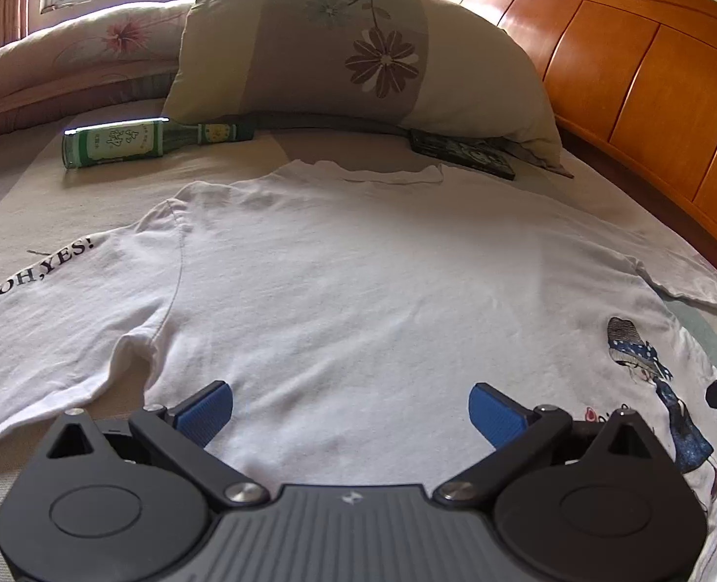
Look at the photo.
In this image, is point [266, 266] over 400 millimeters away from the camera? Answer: No.
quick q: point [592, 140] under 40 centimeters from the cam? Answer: No.
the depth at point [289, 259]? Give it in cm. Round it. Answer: About 25 centimeters.
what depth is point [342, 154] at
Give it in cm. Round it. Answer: About 41 centimeters.
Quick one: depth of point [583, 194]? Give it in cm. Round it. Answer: About 52 centimeters.
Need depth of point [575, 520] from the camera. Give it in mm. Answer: About 47 millimeters.
